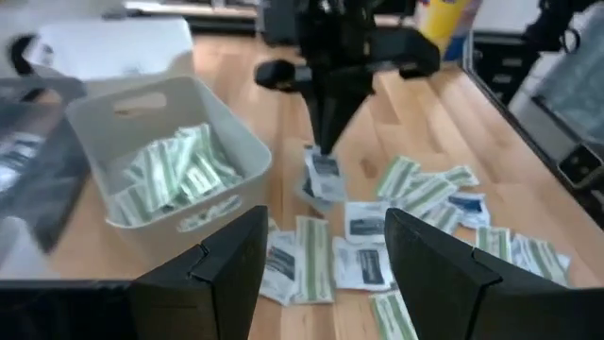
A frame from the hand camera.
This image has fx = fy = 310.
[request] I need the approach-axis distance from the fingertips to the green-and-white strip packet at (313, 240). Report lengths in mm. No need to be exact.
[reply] 166 millimetres
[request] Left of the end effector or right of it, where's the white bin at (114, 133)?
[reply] Left
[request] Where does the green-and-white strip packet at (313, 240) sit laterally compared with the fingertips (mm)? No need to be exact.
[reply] Left: 1 millimetre
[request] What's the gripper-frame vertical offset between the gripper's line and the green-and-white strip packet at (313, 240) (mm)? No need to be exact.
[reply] Down: 110 millimetres
